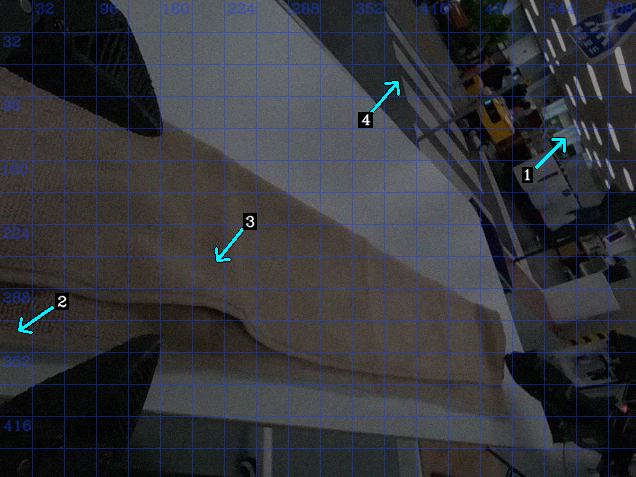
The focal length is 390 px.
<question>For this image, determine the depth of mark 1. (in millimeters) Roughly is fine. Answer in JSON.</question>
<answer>{"value_mm": 7314}</answer>
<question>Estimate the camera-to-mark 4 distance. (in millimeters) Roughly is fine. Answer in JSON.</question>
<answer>{"value_mm": 4714}</answer>
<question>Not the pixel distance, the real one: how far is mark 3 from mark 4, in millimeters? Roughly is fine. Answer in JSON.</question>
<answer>{"value_mm": 4913}</answer>
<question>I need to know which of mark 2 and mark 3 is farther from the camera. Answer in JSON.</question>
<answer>{"value": "mark 3"}</answer>
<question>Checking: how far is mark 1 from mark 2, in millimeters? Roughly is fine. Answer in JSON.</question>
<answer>{"value_mm": 8805}</answer>
